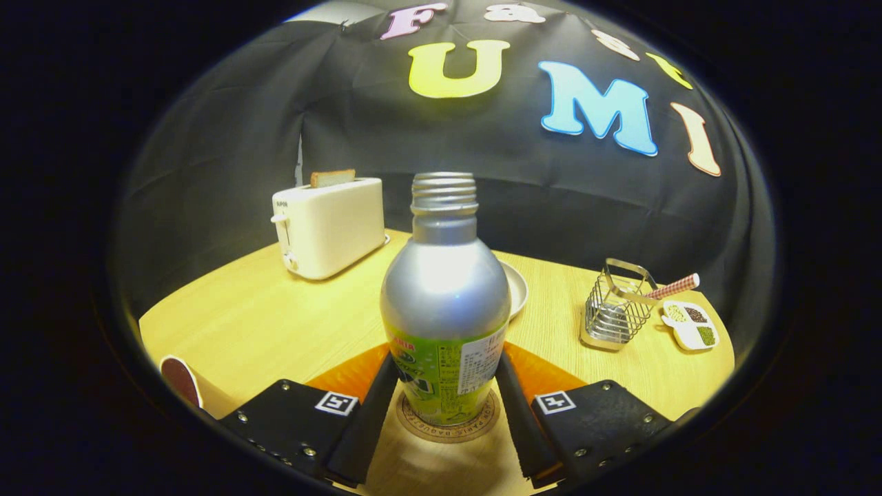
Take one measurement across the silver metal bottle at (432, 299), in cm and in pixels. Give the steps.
True size ≈ 5.6 cm
Opposite edges: (381, 313), (506, 281)
Size in pixels = √((506 - 381)² + (313 - 281)²) = 129 px
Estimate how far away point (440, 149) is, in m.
0.56
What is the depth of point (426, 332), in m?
0.08
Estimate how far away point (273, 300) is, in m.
0.29
